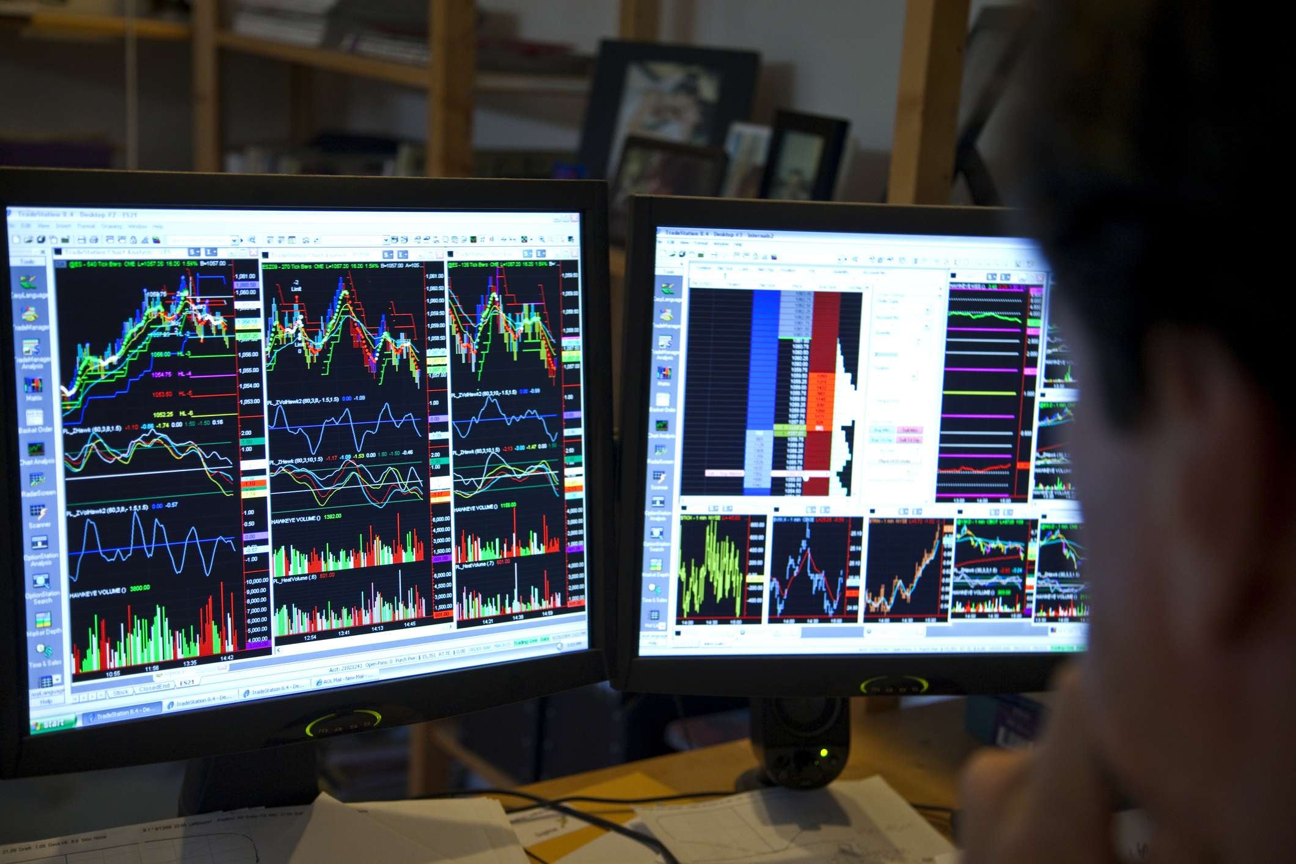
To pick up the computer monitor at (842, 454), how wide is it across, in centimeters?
Looks like 33.3 cm.

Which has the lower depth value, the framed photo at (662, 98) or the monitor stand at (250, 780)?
The monitor stand is the nearer one.

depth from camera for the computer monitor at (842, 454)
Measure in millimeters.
About 1207 mm.

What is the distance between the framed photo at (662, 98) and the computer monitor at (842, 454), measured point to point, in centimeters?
Looks like 88.3 cm.

